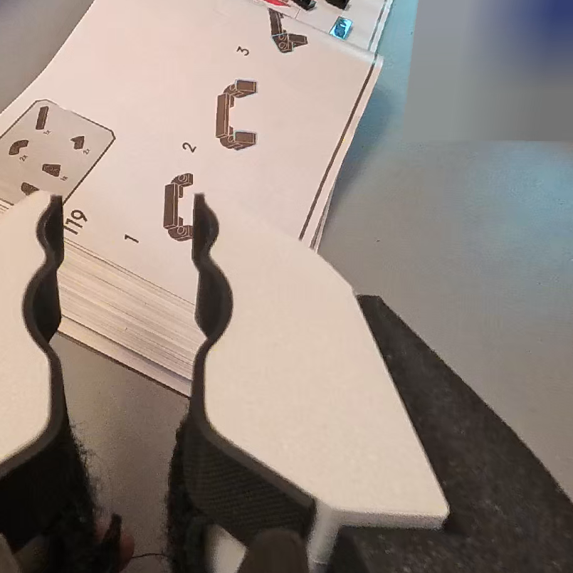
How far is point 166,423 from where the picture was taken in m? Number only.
0.166
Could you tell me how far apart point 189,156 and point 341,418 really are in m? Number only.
0.162
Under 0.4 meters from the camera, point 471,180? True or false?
True
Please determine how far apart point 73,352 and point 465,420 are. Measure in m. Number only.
0.118
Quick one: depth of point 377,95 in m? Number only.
0.297
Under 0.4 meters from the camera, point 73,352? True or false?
True
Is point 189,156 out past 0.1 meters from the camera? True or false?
True
